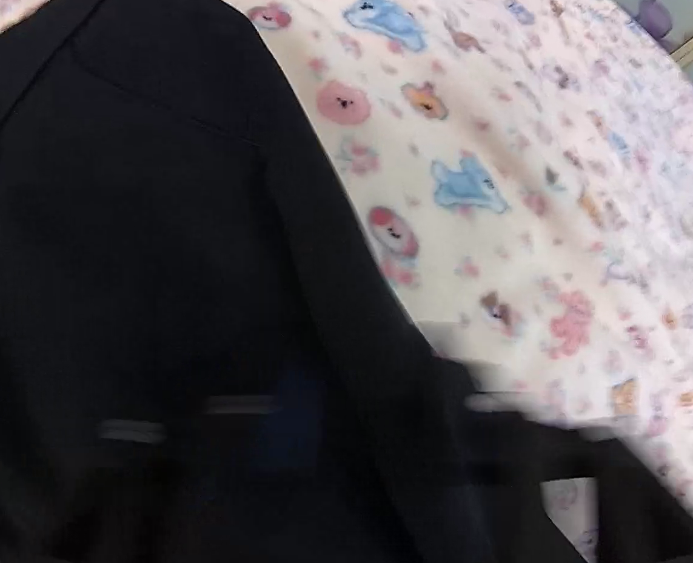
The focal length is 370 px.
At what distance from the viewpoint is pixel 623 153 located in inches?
11.54

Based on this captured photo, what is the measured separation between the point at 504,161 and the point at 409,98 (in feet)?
0.215

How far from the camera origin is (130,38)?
12.1 cm

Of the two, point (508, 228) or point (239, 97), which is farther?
point (508, 228)

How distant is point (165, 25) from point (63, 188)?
9.2 cm

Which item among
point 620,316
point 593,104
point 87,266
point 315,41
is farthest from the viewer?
point 593,104

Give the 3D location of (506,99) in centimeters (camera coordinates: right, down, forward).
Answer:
(10.4, -11.8, 20.6)

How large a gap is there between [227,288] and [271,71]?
9.8 centimetres

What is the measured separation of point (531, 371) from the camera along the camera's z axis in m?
0.165

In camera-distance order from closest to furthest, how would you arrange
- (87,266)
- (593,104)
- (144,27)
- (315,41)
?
1. (87,266)
2. (144,27)
3. (315,41)
4. (593,104)

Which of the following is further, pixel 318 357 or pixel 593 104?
pixel 593 104

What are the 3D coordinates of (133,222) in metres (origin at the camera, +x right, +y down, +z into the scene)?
(-0.073, -0.018, 0.110)

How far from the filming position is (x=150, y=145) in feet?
0.390

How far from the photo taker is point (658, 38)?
922mm

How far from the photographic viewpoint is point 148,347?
0.103m

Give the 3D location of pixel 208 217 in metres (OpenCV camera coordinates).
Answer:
(-0.048, -0.021, 0.122)

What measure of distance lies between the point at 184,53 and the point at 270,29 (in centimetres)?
5.0

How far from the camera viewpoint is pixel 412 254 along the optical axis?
0.156m

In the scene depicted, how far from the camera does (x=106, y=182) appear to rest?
0.358 ft

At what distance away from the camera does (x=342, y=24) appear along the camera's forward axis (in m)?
0.170

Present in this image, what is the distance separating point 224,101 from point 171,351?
0.099 metres

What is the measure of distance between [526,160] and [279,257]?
0.529ft
